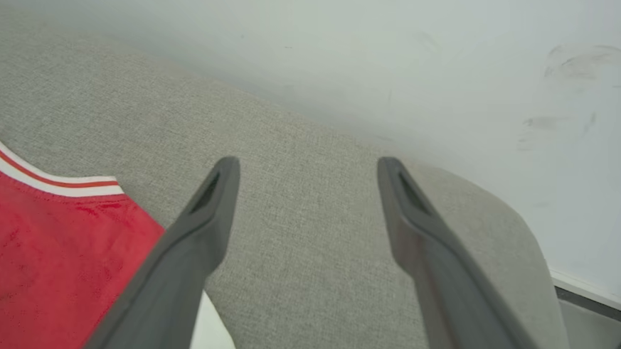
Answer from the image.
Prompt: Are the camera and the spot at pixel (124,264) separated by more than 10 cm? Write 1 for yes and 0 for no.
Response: 1

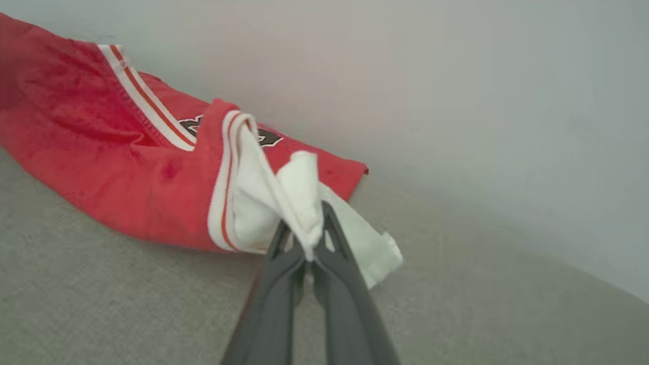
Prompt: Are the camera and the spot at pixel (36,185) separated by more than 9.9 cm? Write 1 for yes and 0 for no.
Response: 1

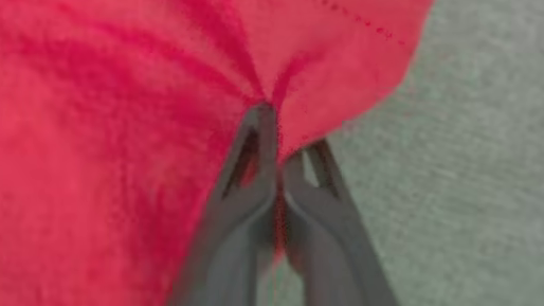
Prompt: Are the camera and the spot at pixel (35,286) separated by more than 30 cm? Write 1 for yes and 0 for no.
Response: 0

